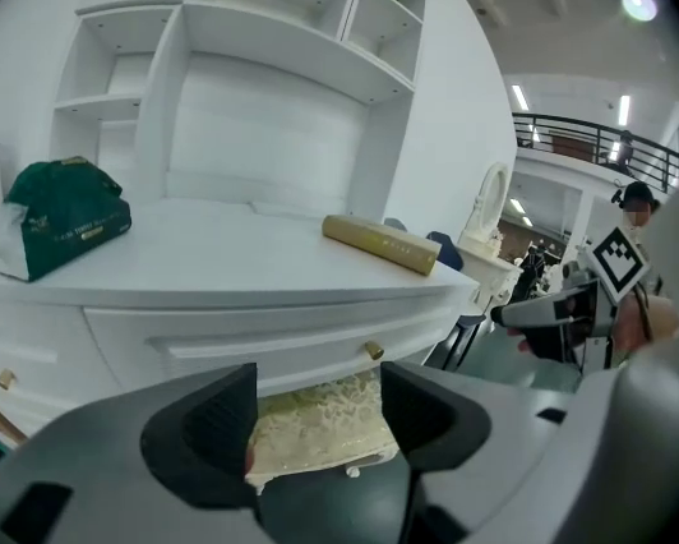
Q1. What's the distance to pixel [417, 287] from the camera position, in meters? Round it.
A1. Looks like 0.26m.

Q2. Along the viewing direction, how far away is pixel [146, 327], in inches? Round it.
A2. Estimated at 4in.

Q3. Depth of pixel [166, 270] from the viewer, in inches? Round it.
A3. Roughly 5in.

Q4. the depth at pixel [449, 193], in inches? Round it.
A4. About 46in from the camera.

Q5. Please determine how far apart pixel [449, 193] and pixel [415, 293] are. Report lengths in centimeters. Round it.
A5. Somewhere around 125cm.

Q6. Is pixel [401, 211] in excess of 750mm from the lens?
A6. Yep

